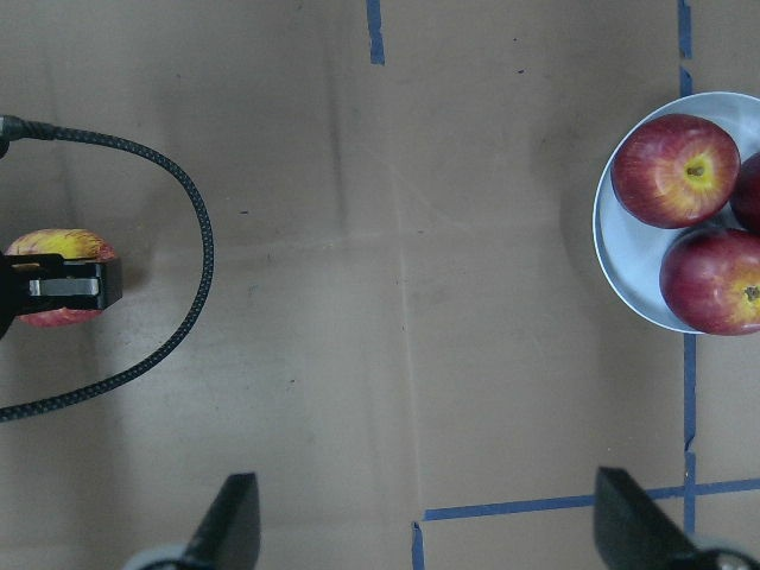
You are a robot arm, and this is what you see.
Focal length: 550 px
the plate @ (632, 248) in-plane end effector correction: right by 7 inches, up by 2 inches
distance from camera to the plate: 17 inches
